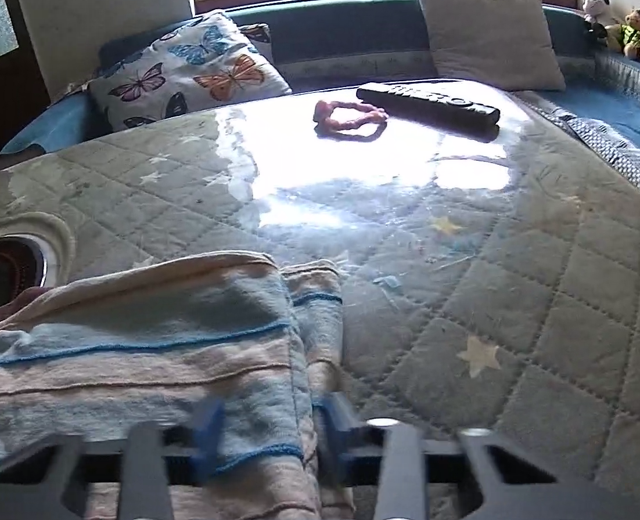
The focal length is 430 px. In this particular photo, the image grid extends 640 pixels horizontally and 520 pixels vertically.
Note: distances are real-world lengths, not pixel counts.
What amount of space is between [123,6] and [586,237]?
198.6 centimetres

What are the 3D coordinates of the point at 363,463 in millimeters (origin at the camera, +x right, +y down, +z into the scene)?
(10, 42, 82)

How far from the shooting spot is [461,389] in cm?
17.3

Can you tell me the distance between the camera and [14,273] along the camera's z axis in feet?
0.934

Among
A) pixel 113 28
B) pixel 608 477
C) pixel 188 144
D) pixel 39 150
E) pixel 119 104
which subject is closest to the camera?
pixel 608 477

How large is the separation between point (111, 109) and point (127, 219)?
4.242 feet

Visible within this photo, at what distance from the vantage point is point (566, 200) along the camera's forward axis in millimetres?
286

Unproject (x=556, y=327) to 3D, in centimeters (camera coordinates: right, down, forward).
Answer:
(12.2, 3.1, 19.5)

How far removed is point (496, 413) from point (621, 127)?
1594mm

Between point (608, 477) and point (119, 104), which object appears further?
point (119, 104)

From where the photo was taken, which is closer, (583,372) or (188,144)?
(583,372)

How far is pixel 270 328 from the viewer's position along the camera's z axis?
18.2cm

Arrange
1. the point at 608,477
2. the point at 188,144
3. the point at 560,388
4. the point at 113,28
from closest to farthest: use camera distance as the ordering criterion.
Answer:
the point at 608,477 < the point at 560,388 < the point at 188,144 < the point at 113,28

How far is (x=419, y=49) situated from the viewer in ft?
5.459

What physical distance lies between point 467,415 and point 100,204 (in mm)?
334

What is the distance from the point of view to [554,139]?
37.7 centimetres

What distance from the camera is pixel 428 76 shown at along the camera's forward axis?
170.5 centimetres

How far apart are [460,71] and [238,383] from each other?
178.4 cm

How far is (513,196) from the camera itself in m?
0.293

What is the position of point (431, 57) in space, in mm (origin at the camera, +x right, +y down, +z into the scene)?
(494, -878, 1676)

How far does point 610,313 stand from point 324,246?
0.174 meters

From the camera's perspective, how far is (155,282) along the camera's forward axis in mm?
214

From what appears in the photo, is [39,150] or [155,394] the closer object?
[155,394]
